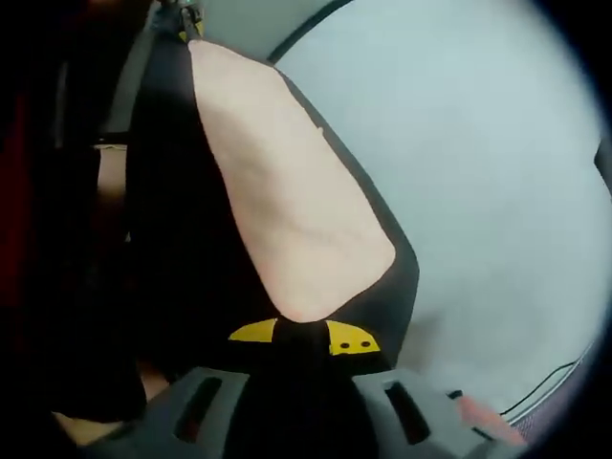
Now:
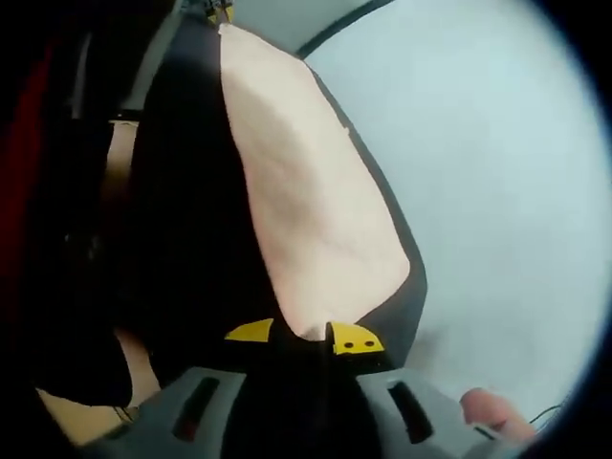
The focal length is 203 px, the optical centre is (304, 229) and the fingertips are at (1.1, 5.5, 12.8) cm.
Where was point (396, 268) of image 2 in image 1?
[381, 253]
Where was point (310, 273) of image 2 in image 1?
[296, 267]
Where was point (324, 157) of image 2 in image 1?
[297, 158]
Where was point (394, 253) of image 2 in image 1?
[376, 238]
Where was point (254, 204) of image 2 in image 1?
[237, 211]
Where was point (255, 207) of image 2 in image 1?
[238, 213]
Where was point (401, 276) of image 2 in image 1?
[387, 261]
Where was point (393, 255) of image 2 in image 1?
[375, 241]
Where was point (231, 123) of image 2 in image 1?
[208, 138]
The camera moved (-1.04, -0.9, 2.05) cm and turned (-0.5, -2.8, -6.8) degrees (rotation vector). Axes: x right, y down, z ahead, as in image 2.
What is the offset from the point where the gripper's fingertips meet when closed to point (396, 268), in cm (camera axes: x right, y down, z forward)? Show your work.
In image 1: (381, 253)
Lens distortion: small
With the camera's turn undone = (381, 253) rotated by (0.5, 2.8, 6.8) degrees = (389, 261)
Shift in x = 389 - 396 = -7 px, too small to triangulate
Depth ≈ 31.3 cm
Right of the camera ≈ 15.5 cm
Down from the camera ≈ 6.6 cm
Offset = (right, down, depth) - fingertips = (15.5, 6.6, 31.3) - (1.1, 5.5, 12.8) = (14.4, 1.1, 18.5) cm
Between the fingers? no
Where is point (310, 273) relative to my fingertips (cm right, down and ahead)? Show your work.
In image 1: (296, 267)
Lens distortion: too large to triangulate
Depth ≈ 16.1 cm
Right of the camera = (x - centre x) × depth / focal length = (310 - 304) × 16.1 / 203 = 0.5 cm
Down from the camera = (y - centre y) × depth / focal length = (273 - 229) × 16.1 / 203 = 3.5 cm
Offset = (right, down, depth) - fingertips = (0.5, 3.5, 16.1) - (1.1, 5.5, 12.8) = (-0.6, -2.0, 3.3) cm
Between the fingers? no
